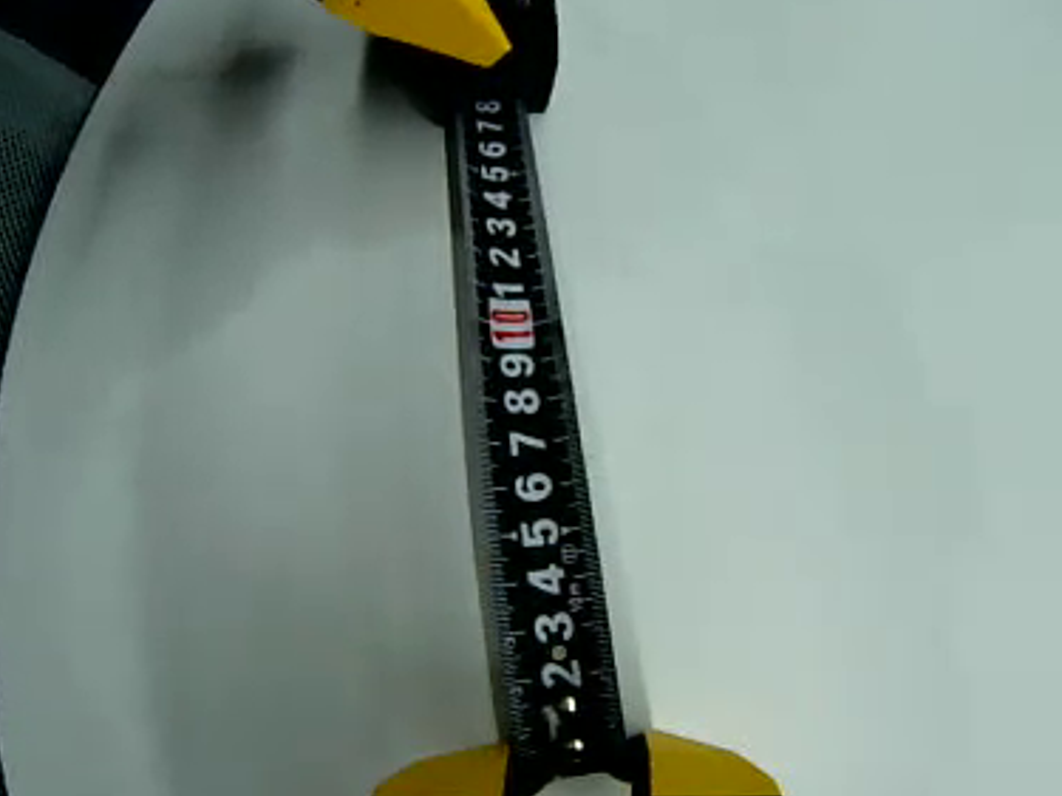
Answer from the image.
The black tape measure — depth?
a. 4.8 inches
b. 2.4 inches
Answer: a
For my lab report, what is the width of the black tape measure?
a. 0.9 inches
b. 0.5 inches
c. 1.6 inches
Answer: a
